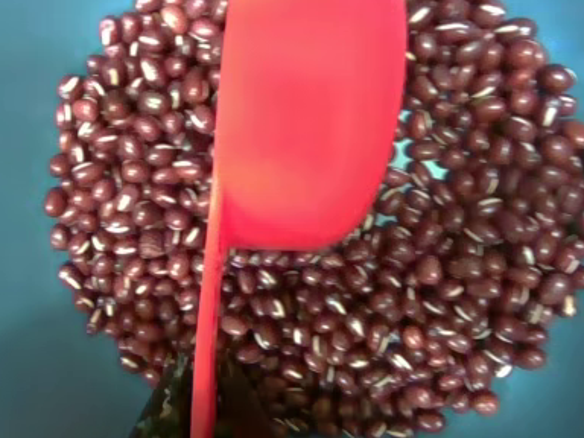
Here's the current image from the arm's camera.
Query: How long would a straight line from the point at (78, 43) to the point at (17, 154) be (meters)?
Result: 0.031 m.
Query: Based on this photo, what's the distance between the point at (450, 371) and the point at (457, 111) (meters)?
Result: 0.067 m.
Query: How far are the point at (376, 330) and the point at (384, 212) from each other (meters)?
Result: 0.031 m.
